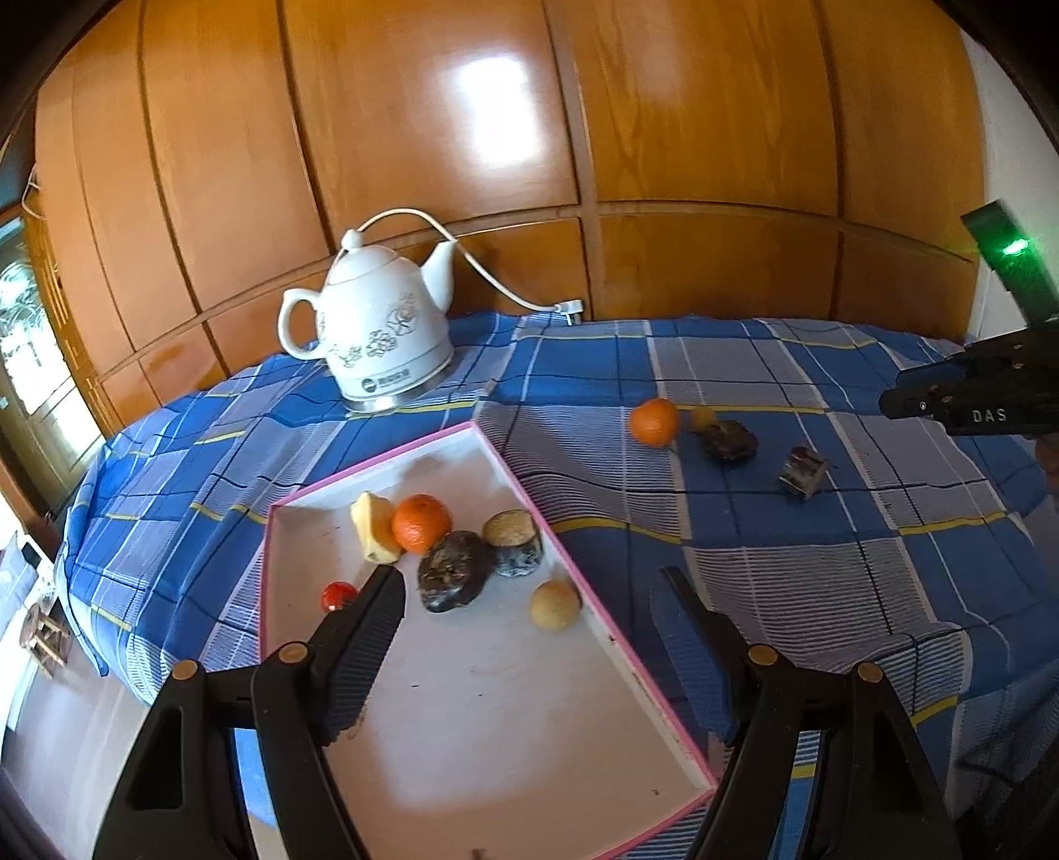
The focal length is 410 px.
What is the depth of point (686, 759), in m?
0.130
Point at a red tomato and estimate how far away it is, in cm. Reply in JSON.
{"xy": [336, 595], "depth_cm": 21.8}
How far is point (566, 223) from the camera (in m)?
0.473
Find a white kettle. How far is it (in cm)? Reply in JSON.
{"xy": [380, 309], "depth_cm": 37.6}
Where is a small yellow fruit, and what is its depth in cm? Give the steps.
Position in the image: (553, 604)
Edge pixels: (530, 605), (580, 605)
Apparent span = 580 − 530 = 50 px
Physical span ≈ 2.5 cm
Depth = focal length × physical span / apparent span = 410 × 2.5 / 50 = 20.5 cm
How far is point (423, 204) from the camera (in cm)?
46.9
